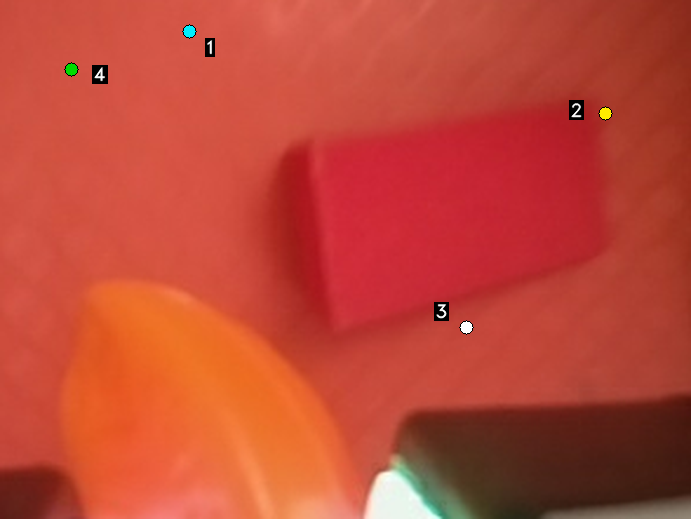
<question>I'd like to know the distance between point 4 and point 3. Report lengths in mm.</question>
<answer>89</answer>
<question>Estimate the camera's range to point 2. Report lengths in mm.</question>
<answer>155</answer>
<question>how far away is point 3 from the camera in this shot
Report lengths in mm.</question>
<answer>154</answer>
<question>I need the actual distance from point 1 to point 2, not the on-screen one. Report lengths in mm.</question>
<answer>81</answer>
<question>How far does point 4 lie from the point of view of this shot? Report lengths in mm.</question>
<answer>136</answer>
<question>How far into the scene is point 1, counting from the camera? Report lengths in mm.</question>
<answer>139</answer>
